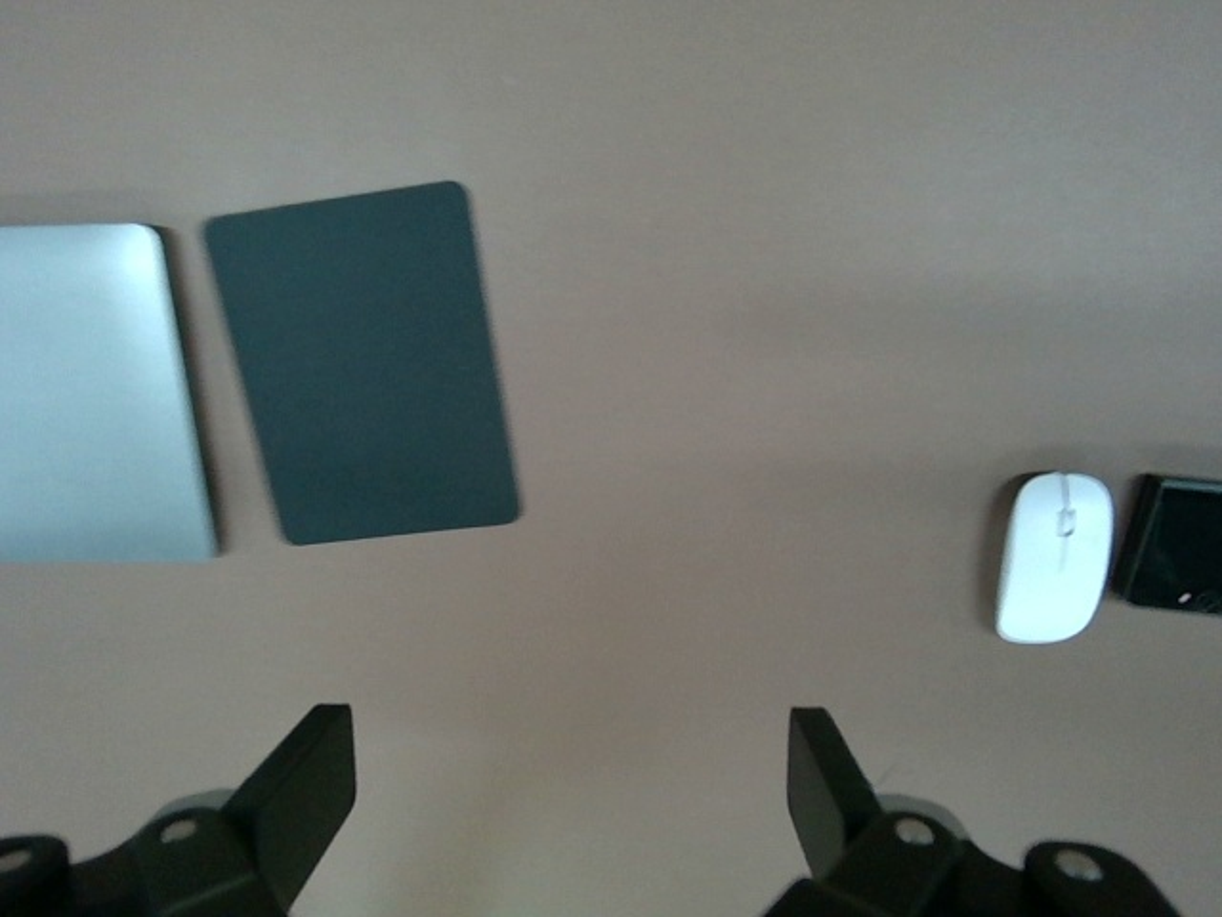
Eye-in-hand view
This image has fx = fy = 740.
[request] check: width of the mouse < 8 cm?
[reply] yes
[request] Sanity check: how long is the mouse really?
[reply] 10.9 cm
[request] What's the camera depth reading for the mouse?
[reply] 44.1 cm
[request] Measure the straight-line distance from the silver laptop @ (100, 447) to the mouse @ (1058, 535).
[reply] 59.5 cm
